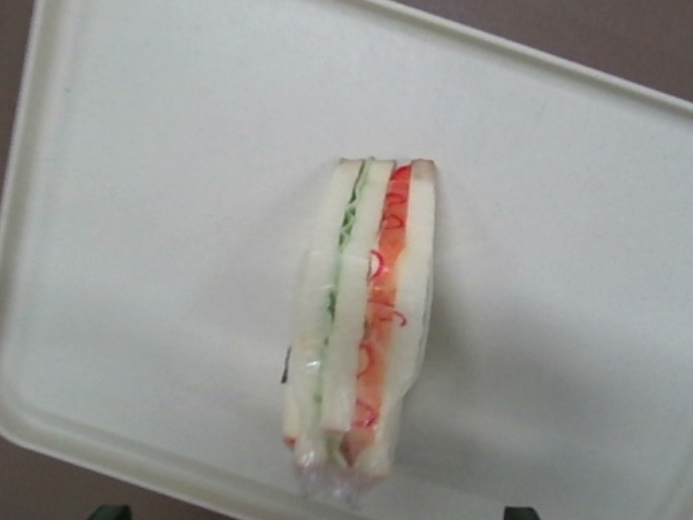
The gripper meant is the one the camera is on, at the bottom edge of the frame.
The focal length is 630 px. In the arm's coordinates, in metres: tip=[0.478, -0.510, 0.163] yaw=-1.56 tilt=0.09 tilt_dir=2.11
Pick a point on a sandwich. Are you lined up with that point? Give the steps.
Sandwich: at (362, 315)
Where the gripper would land: (347, 429)
Offset right in the image ≈ 0.004 m
Offset up in the image ≈ 0.036 m
Image right, in the arm's axes = (cos(yaw), sin(yaw)) = (cos(-1.56), sin(-1.56)) = (0.011, -1.000)
Image up, in the arm's axes = (-sin(yaw), cos(yaw)) = (1.000, 0.011)
Move = offset right × image right + offset up × image up = 0.004 × (0.011, -1.000) + 0.036 × (1.000, 0.011) = (0.036, -0.004) m
Goal = tip + move = (0.478, -0.510) + (0.036, -0.004) = (0.514, -0.514) m
Length of the move = √(0.036² + (-0.004)²) = 0.036 m
Lined up (within 0.02 m)? 0.036 ≥ 0.02, so no
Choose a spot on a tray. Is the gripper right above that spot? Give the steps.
Tray: at (608, 291)
Where the gripper would land: (347, 429)
Offset right in the image ≈ 0.116 m
Offset up in the image ≈ 0.032 m
Image right, in the arm's axes = (cos(yaw), sin(yaw)) = (cos(-1.56), sin(-1.56)) = (0.011, -1.000)
Image up, in the arm's axes = (-sin(yaw), cos(yaw)) = (1.000, 0.011)
Move = offset right × image right + offset up × image up = 0.116 × (0.011, -1.000) + 0.032 × (1.000, 0.011) = (0.033, -0.116) m
Goal = tip + move = (0.478, -0.510) + (0.033, -0.116) = (0.511, -0.626) m
Length of the move = √(0.033² + (-0.116)²) = 0.121 m
Lined up (within 0.02 m)? 0.121 ≥ 0.02, so no
